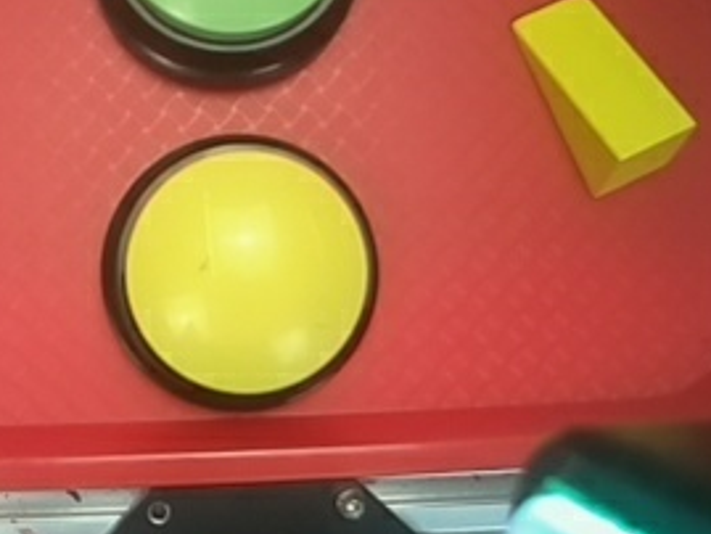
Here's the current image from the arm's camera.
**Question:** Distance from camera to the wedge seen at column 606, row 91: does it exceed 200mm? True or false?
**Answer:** True

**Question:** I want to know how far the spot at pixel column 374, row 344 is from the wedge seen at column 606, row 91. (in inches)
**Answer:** 4.4in

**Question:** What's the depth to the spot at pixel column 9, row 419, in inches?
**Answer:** 11.0in

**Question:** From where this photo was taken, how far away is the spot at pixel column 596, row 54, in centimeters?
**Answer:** 30.5cm

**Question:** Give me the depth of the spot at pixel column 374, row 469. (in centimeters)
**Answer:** 28.7cm

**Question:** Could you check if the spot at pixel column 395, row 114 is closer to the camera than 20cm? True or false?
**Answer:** False

